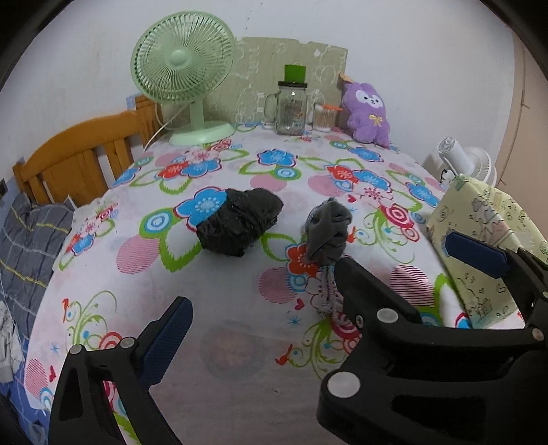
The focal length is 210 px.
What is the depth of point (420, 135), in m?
0.61
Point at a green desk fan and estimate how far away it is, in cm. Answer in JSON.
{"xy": [172, 73], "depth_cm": 26.5}
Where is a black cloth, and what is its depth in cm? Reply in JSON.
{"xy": [248, 214], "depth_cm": 19.6}
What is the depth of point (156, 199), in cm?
26.3
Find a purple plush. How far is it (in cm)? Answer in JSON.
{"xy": [370, 125], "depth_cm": 45.9}
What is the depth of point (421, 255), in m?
0.21
